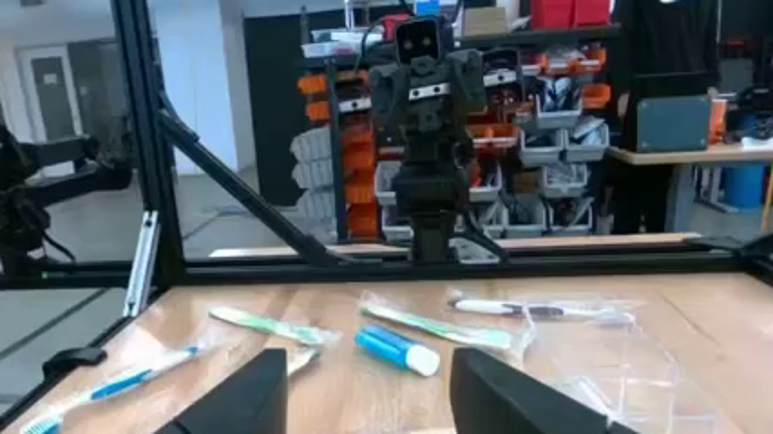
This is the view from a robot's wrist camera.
On the wrist camera, does the arm need to shift up or down to be pointed dead at the toothbrush seen at column 42, row 429? Tell me briefly.

Down from the camera's view.

Estimate depth: the toothbrush seen at column 42, row 429. Tell me briefly.

Around 458 millimeters.

How far do the fingertips need to slide left or right to match up with the blue toothpaste tube seen at column 375, row 339? Tell me briefly.

48 millimeters right or so.

How far does the TCP still need to travel forward to reach the level of the blue toothpaste tube seen at column 375, row 339? Tell me briefly.

Around 400 millimeters forward.

What's the horizontal offset of the toothbrush seen at column 42, row 429 from the tool tip in this view? Tell me briefly.

About 224 millimeters left, I think.

